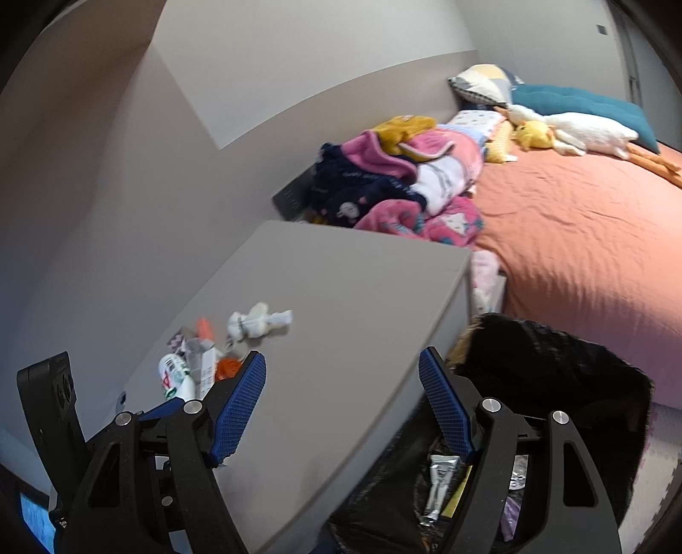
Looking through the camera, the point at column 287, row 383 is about 0.285 metres away.
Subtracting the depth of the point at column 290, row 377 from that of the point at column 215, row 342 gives 0.101 metres.
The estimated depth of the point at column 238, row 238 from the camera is 0.585 metres.
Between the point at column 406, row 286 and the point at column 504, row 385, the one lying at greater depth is the point at column 504, row 385.
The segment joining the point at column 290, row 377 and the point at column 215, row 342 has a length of 0.181 metres.
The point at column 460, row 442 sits 0.066 metres from the camera.
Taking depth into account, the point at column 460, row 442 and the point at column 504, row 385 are 0.420 metres apart.
